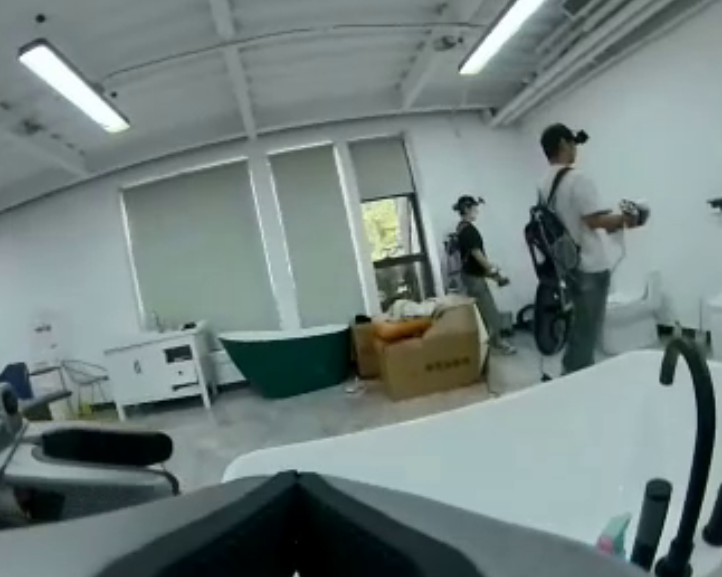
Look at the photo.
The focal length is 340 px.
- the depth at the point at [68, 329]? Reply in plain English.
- Close to 2.98 m.
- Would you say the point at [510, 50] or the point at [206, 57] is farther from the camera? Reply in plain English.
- The point at [510, 50] is the more distant one.
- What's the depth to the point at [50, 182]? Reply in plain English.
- It's roughly 2.75 m from the lens.
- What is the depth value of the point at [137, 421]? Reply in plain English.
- Roughly 2.59 m from the viewpoint.
